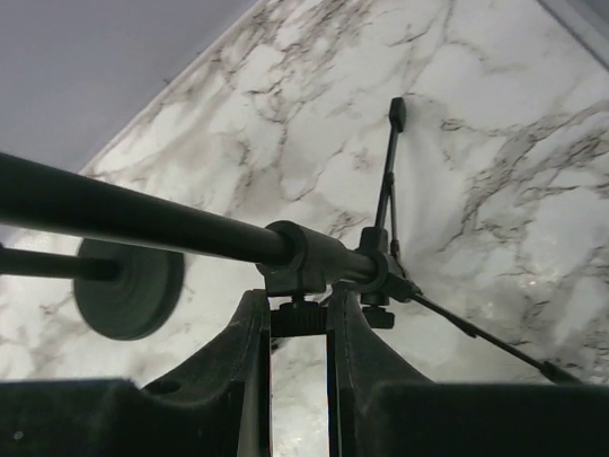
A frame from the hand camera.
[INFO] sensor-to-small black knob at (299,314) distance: 13.6 cm
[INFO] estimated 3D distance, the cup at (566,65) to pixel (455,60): not in view
